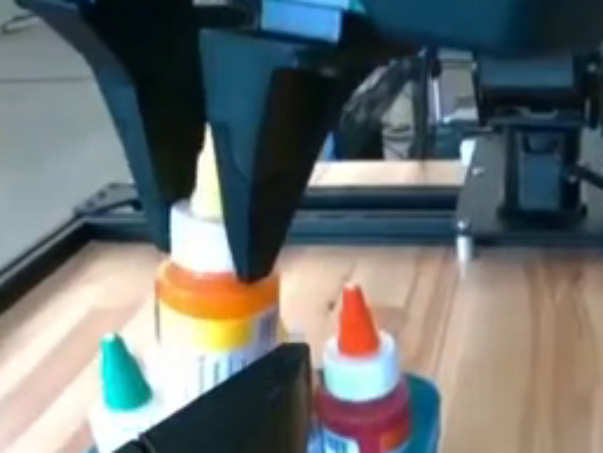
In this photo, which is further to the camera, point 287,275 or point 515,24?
point 287,275

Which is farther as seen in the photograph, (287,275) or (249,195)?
(287,275)

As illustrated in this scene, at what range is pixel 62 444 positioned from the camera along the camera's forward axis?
411 mm

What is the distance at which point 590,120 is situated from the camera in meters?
0.510

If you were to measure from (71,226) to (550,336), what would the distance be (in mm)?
397

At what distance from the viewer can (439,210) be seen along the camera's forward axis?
59.9 centimetres

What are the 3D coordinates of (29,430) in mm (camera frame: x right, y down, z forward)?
(-142, 109, 427)

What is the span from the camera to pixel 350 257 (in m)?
0.563

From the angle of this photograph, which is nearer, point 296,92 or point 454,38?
point 454,38

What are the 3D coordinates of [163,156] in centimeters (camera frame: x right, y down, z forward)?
(-3.8, -2.0, 22.6)

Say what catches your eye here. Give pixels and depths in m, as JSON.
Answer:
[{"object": "red bottle", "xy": [353, 416], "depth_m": 0.274}]

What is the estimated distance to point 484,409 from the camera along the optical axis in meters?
0.379

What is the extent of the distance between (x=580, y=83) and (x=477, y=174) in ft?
0.469

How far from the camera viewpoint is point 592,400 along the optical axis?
1.215ft

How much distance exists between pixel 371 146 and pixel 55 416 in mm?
1622

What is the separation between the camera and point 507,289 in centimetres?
48.7

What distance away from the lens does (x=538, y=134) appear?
514 mm

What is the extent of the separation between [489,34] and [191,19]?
0.378ft
